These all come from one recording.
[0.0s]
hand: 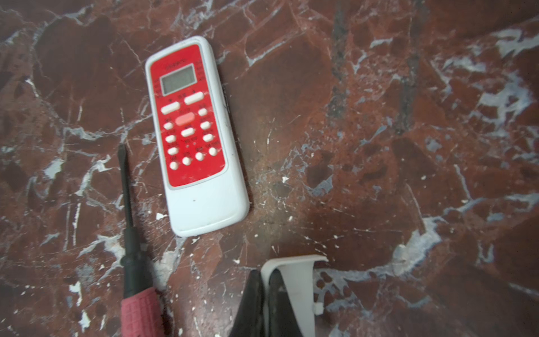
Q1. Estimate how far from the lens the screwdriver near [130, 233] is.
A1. Around 0.138 meters.

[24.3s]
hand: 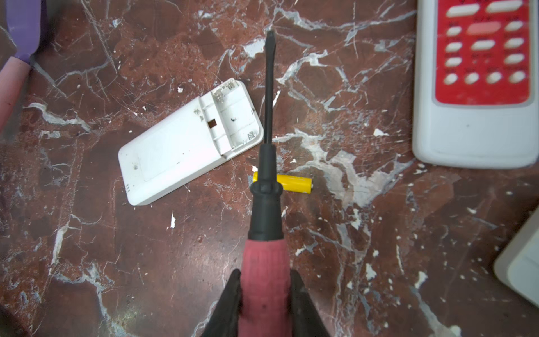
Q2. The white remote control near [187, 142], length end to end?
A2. That's around 0.125 meters.

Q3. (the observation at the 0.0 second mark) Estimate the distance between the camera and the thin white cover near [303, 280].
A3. Estimated at 0.103 meters.

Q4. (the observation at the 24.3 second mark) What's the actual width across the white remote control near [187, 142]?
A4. Around 0.054 meters, I'd say.

